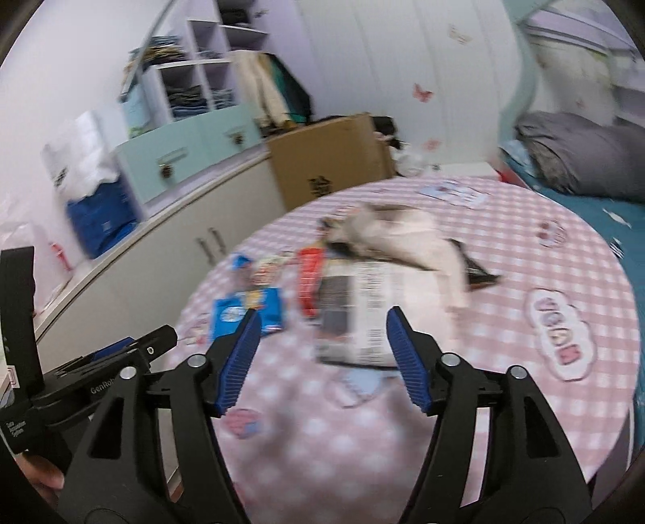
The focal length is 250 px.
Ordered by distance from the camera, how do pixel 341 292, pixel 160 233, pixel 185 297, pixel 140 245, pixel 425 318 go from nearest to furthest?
pixel 425 318
pixel 341 292
pixel 140 245
pixel 160 233
pixel 185 297

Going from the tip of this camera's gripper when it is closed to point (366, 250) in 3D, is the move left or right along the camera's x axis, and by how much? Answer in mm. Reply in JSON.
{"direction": "right", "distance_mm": 34}

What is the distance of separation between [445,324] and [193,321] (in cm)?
27.7

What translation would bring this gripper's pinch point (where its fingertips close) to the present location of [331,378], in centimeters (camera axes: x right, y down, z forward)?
(0.5, 6.1, 3.8)

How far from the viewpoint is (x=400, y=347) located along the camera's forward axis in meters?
0.093

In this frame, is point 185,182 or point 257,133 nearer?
point 185,182

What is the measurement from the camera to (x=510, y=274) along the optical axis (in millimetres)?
190

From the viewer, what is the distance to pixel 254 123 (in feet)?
3.789

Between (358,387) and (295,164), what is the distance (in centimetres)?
107.6

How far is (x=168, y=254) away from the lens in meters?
0.690

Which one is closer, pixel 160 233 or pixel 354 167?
pixel 160 233

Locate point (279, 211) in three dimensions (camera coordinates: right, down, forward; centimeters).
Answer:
(-21.8, -18.4, 123.1)

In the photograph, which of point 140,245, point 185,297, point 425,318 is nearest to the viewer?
point 425,318

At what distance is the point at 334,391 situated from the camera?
158 millimetres

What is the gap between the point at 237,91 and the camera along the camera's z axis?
3.566 ft

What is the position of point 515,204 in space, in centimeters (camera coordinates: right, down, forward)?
(28.5, -6.4, 28.3)

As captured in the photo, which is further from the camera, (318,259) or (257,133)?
(257,133)

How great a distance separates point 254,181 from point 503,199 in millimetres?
990

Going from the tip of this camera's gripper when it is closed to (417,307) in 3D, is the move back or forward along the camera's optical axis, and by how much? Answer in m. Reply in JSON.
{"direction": "forward", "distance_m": 0.038}

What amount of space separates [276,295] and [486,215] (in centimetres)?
28.7

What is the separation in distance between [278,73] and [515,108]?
149.0 cm

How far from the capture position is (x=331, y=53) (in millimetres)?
1290

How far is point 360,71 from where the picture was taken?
1.315 metres

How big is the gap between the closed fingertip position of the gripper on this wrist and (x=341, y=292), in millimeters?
66

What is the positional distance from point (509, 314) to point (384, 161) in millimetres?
1287

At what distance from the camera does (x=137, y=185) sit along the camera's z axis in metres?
0.663

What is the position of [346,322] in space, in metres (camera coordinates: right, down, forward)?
(0.017, 0.056, 0.180)
